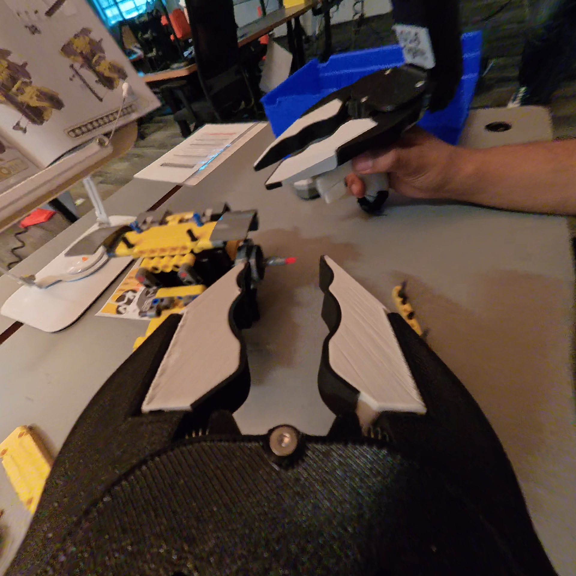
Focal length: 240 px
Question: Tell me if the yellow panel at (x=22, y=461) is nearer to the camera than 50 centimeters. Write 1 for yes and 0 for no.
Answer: 1

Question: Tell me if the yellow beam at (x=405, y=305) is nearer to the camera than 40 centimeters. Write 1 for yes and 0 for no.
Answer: 1

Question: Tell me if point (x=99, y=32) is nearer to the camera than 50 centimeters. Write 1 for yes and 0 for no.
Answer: 1

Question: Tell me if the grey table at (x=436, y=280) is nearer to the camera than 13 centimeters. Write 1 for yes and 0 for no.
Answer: 0

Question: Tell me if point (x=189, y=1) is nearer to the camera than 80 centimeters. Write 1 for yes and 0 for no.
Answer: 0

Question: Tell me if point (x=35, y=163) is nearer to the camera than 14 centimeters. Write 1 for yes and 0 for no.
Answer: 0

